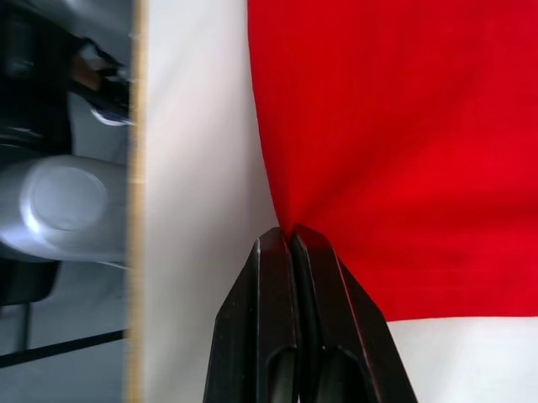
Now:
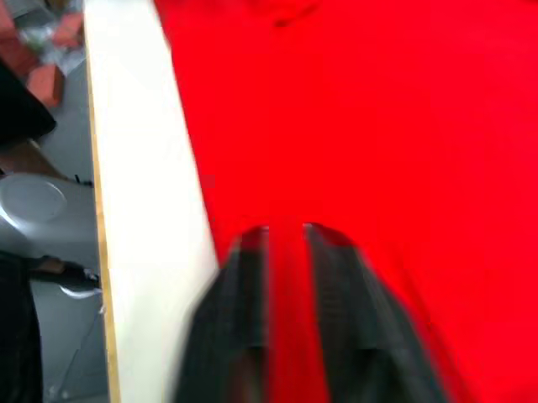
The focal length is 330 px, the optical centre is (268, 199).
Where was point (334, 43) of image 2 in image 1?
out of view
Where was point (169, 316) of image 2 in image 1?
[182, 44]
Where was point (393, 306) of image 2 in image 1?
on the gripper
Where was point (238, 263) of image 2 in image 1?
on the gripper
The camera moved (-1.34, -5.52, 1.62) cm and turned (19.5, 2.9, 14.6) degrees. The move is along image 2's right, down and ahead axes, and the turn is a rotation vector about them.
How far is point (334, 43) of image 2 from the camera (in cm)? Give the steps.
In image 1: out of view, so can't triangulate
Estimated depth ≈ 20.7 cm
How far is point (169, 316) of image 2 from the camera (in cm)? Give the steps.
In image 1: (182, 44)
Lens distortion: small
Without the rotation = (182, 44) rotated by (-19.5, -2.9, -14.6) degrees = (151, 190)
Shift in y = 190 - 316 = -126 px
Pixels from centre = 190 - 199 = -9 px
Depth = (focal length × move down - pixels from centre × move ahead) / shift = (330 × (-5.52) - (-9) × 1.62) / (-126) = (-1821.6 - (-14.58)) / (-126) = -1807.02 / (-126) = 14.3 cm
